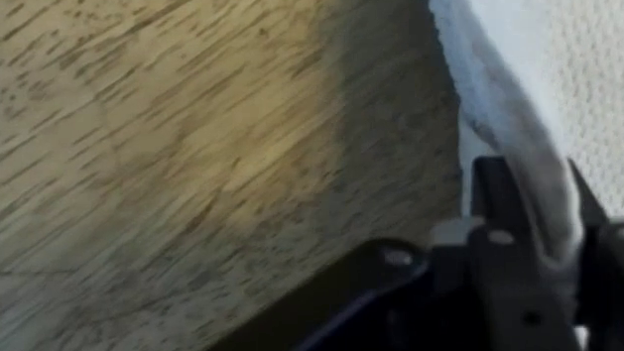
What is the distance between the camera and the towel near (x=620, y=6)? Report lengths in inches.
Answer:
8.4 inches
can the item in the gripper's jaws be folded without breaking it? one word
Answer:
yes
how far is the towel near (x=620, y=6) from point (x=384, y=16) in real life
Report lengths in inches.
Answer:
3.2 inches
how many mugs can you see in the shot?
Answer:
none
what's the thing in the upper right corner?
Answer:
white textured cloth
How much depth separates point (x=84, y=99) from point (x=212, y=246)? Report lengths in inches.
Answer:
1.1 inches
